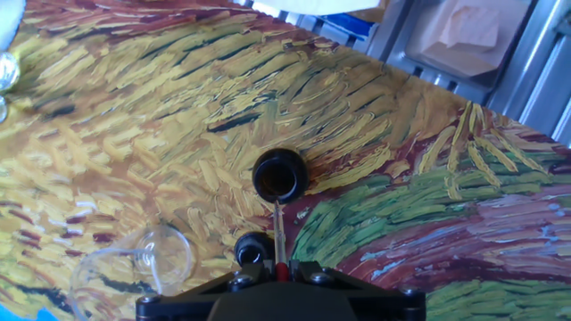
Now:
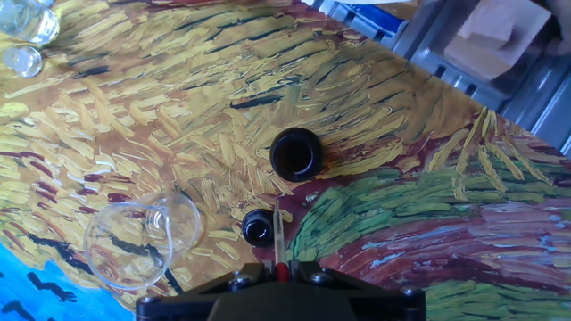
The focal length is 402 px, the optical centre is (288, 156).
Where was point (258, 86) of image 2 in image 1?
[233, 106]
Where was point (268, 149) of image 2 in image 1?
[251, 171]
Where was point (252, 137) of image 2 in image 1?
[234, 160]
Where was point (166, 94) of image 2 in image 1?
[139, 127]
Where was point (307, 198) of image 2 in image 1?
[298, 215]
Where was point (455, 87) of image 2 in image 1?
[436, 85]
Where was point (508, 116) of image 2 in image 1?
[495, 108]
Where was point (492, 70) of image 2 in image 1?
[472, 68]
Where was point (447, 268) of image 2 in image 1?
[450, 270]
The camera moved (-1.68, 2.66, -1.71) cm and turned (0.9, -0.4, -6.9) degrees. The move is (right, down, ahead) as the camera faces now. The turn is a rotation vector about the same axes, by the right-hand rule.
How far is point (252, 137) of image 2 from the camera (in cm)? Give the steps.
In image 1: (234, 160)
Lens distortion: small
Without the rotation = (234, 160) rotated by (-0.9, 0.4, 6.9) degrees = (236, 160)
Parallax in y = 160 - 137 = 23 px
Pixels from centre = 160 - 156 = 4 px
Depth = (focal length * move down - pixels from centre * move ahead) / parallax = (402 * 2.66 - 4 * (-1.71)) / 23 = (1069.32 - (-6.84)) / 23 = 1076.16 / 23 = 46.8 cm
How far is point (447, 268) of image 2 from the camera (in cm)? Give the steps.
In image 1: (450, 270)
Lens distortion: small
Without the rotation = (450, 270) rotated by (-0.9, 0.4, 6.9) degrees = (439, 296)
Parallax in y = 296 - 268 = 28 px
Pixels from centre = 296 - 156 = 140 px
Depth = (focal length * move down - pixels from centre * move ahead) / parallax = (402 * 2.66 - 140 * (-1.71)) / 28 = (1069.32 - (-239.4)) / 28 = 1308.72 / 28 = 46.7 cm
